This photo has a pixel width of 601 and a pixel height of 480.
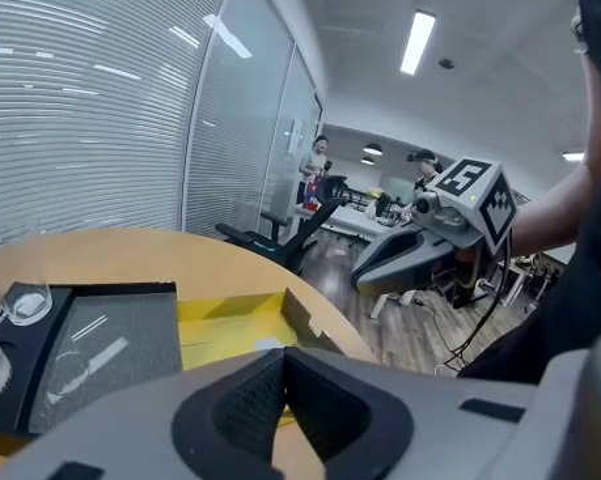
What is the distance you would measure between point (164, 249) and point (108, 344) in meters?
0.395

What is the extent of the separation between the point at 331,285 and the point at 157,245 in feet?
5.676

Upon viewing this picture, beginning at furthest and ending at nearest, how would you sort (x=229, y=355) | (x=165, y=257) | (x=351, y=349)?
1. (x=165, y=257)
2. (x=351, y=349)
3. (x=229, y=355)

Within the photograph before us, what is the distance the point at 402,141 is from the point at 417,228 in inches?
152.67

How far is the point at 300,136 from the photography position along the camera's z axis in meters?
2.620

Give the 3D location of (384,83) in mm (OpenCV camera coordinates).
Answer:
(1571, -2839, 2954)

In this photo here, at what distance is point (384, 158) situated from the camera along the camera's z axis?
3.910 metres

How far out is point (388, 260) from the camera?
20.1 cm

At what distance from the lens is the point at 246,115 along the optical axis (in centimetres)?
134.4

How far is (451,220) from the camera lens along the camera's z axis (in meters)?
0.180

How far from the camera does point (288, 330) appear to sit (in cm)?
32.3

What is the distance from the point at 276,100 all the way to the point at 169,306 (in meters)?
2.056

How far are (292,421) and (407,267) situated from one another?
0.695 feet

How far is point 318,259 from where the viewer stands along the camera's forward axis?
8.425ft

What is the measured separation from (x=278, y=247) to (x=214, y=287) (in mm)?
1063

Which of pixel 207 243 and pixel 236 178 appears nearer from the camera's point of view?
pixel 207 243

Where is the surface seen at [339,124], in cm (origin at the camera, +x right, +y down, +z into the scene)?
(75.8, -214.0, 339.0)

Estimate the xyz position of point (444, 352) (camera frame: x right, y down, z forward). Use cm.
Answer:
(121.6, 91.4, 132.6)

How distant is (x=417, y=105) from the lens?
2944mm

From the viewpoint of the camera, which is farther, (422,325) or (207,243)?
(422,325)

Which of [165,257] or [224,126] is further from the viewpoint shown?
[224,126]

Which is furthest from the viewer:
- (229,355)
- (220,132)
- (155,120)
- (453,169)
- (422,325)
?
(422,325)

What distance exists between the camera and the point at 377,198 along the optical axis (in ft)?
6.678
